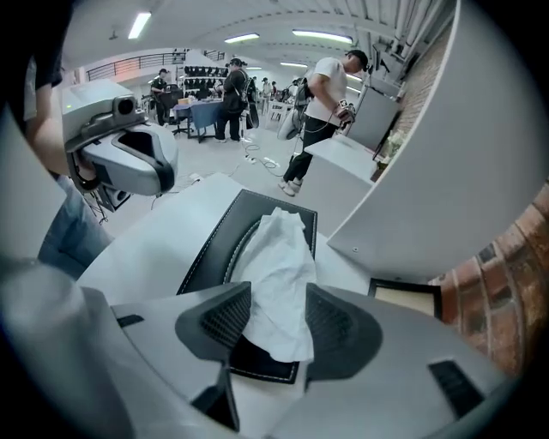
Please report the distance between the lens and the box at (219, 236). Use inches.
The depth is 5 in.
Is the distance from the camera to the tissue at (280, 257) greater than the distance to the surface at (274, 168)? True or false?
false
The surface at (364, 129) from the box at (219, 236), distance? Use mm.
Straight line: 2279 mm.
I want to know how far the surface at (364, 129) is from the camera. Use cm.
The depth is 143 cm.
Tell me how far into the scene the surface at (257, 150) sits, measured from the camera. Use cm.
Close to 214 cm.
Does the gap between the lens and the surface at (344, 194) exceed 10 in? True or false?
true
